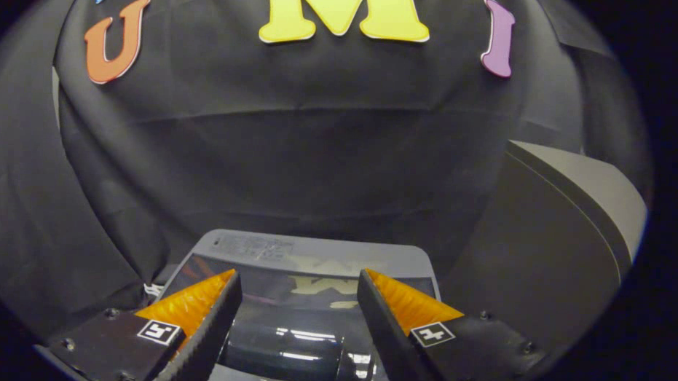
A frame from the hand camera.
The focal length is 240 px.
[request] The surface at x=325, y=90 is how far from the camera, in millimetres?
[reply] 450 mm.
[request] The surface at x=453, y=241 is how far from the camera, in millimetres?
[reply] 737 mm.
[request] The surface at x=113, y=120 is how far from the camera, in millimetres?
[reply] 426 mm.
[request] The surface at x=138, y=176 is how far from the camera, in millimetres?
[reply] 553 mm.
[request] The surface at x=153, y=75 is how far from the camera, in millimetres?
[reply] 379 mm.
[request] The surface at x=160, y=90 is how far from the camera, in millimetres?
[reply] 409 mm.
